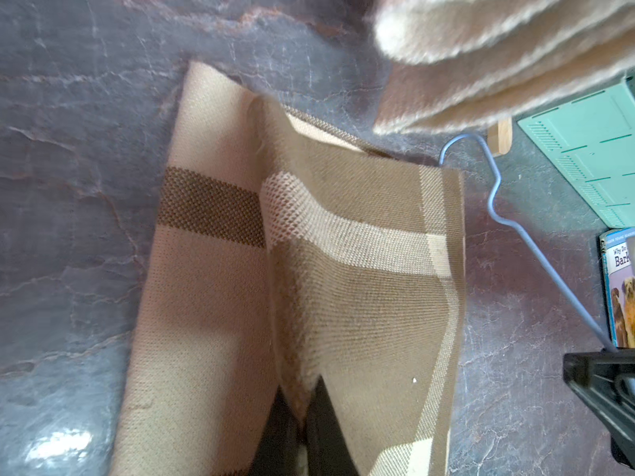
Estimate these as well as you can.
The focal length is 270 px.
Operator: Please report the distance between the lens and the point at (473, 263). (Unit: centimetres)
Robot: 28.7 centimetres
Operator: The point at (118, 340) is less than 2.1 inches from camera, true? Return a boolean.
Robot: false
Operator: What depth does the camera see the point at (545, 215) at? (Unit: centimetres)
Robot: 37.8 centimetres
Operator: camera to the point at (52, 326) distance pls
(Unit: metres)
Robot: 0.118 metres
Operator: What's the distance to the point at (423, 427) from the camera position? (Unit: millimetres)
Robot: 226 millimetres
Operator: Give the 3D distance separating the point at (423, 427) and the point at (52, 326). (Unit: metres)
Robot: 0.260 metres
